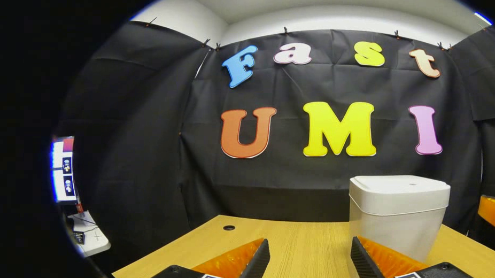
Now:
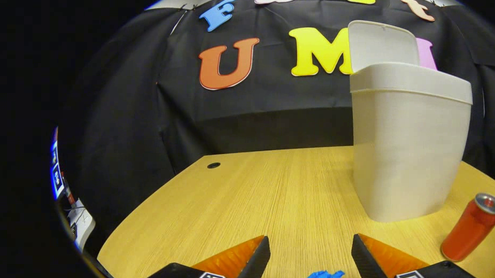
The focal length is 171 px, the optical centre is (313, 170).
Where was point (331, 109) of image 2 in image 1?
[336, 190]
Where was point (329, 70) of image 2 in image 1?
[336, 152]
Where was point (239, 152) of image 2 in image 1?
[252, 217]
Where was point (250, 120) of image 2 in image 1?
[264, 191]
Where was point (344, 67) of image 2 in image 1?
[350, 148]
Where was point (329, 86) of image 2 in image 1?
[336, 169]
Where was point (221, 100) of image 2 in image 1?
[239, 169]
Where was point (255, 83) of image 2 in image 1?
[270, 158]
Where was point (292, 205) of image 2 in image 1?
[295, 275]
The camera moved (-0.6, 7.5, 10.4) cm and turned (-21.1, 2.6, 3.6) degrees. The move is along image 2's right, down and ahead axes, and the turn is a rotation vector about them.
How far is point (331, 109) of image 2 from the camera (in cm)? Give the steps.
In image 1: (336, 190)
Lens distortion: too large to triangulate
Depth ≈ 59.6 cm
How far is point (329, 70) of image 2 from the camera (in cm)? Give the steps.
In image 1: (336, 152)
Lens distortion: too large to triangulate
Depth ≈ 54.7 cm
